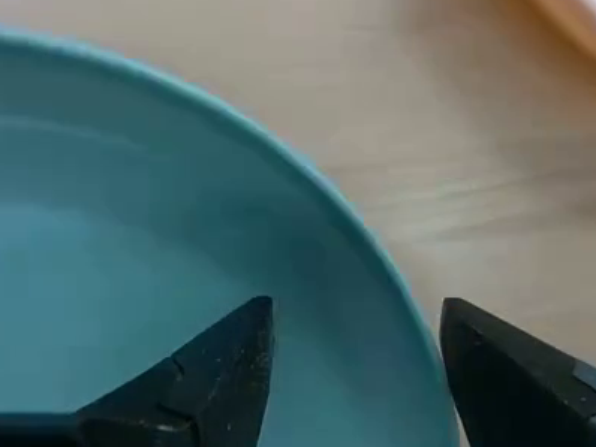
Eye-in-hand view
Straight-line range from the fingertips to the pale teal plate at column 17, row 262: 0.075 m.
